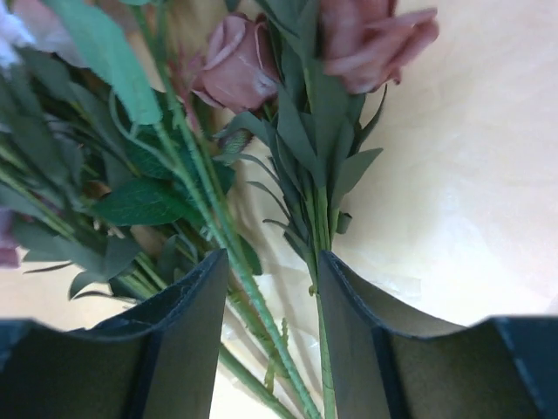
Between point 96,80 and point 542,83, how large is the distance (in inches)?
8.09

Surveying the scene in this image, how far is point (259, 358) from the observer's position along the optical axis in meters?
0.196

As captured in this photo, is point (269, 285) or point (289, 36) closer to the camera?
point (289, 36)

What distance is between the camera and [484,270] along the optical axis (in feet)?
0.508

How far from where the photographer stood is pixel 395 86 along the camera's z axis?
156mm

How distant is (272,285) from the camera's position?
189mm

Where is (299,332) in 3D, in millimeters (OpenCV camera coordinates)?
(12, 67, 188)

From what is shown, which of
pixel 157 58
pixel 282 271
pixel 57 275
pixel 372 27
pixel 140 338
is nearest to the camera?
pixel 140 338

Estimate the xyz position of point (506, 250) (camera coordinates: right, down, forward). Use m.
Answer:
(0.102, 0.018, 0.151)

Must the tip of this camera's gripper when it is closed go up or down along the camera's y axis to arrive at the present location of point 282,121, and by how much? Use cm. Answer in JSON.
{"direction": "up", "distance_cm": 5.7}

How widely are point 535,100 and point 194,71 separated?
147 millimetres

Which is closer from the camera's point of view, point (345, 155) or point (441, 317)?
point (345, 155)

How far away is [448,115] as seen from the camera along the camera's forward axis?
0.494 ft

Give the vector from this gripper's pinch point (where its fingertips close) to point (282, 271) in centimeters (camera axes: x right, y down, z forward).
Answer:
(0.4, 1.3, 3.7)

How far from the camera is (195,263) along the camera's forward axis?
18.3cm

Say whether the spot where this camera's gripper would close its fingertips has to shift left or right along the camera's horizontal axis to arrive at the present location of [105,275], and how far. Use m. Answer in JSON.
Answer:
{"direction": "left", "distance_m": 0.073}

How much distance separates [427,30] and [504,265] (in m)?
0.106

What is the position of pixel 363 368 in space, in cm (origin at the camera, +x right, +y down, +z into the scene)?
(1.8, 3.4, 7.3)

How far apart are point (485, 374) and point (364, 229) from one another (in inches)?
5.32

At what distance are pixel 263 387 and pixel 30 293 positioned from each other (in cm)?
18.6

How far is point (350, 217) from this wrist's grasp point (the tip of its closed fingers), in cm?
4.6

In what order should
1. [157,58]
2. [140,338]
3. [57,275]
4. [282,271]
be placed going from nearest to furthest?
[140,338]
[157,58]
[282,271]
[57,275]

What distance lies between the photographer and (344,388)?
92mm

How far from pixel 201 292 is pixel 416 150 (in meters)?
0.116

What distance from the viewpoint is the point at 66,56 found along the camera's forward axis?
0.163 meters

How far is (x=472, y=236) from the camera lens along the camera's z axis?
15.4 cm

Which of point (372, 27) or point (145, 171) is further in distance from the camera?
point (145, 171)
